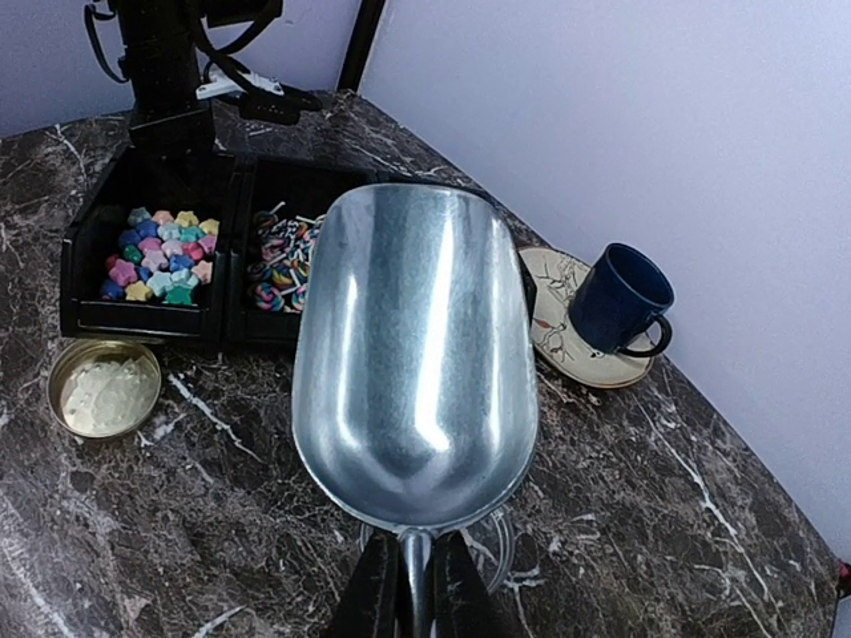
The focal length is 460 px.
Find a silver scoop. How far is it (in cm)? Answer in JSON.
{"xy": [415, 395], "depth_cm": 11.1}
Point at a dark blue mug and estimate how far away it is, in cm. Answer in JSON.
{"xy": [625, 295], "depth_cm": 40.0}
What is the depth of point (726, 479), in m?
0.403
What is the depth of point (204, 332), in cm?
27.6
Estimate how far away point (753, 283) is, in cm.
43.2
